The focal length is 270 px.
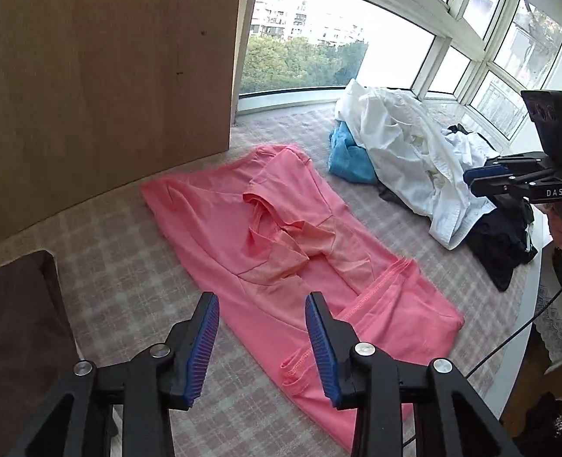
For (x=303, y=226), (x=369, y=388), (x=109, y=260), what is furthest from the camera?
(x=303, y=226)

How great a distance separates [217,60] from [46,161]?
27.9 cm

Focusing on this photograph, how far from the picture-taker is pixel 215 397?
23.7cm

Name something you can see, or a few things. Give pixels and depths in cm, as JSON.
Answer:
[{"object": "pink shirt", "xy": [266, 246], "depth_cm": 35.0}]

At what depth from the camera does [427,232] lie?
463 millimetres

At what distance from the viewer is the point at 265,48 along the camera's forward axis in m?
0.470

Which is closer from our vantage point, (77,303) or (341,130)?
(77,303)

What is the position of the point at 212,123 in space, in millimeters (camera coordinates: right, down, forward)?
(-108, -167, 393)

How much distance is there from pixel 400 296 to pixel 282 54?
528 mm

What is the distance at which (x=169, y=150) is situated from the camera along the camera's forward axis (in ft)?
1.237

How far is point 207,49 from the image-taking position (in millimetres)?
296

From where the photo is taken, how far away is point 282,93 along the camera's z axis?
0.596 metres

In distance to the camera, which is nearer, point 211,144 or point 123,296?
point 123,296

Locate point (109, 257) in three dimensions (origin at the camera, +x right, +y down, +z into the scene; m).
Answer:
(-0.222, 0.038, 0.295)

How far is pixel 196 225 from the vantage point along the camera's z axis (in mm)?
343

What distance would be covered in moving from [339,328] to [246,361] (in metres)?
0.217

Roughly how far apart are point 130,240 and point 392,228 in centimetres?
41.6

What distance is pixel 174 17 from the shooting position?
0.234 metres
